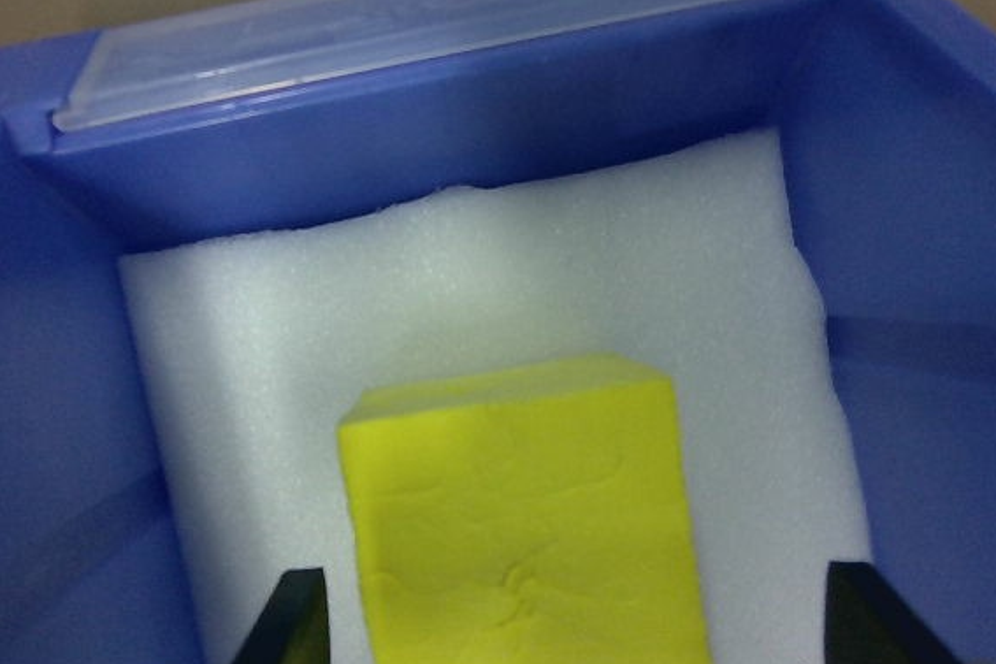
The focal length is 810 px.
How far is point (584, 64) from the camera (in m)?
0.18
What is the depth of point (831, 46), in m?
0.18
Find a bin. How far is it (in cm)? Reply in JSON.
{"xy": [921, 132], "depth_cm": 15.8}
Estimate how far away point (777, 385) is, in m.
0.21
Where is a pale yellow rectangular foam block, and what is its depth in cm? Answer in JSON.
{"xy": [520, 510], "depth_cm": 14.4}
